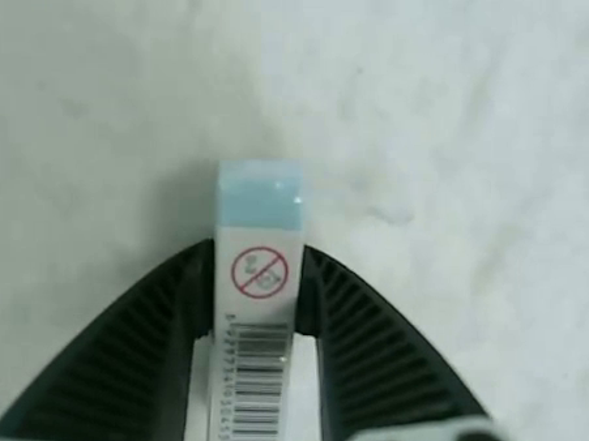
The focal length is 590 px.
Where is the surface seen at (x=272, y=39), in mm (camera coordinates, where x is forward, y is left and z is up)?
(132, 5, 41)

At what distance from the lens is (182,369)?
107 millimetres

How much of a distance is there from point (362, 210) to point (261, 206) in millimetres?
35

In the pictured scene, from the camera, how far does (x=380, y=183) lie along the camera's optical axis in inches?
5.52

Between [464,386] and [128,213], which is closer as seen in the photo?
[464,386]

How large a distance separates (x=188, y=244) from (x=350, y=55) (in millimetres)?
59

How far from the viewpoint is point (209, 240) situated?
0.451ft

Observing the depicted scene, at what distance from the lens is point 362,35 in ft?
0.43

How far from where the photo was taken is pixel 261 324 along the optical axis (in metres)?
0.12

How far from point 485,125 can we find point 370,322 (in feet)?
0.19

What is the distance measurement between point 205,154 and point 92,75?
3.1 centimetres

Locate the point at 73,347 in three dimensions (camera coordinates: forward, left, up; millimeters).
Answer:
(99, 37, -21)

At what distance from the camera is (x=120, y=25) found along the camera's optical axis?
132 mm

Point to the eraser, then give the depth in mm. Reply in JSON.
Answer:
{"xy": [256, 311], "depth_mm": 121}

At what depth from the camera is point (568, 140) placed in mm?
139

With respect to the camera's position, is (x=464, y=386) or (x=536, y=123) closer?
(x=464, y=386)

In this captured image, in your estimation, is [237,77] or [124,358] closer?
[124,358]

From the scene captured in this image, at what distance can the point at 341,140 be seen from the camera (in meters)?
0.14
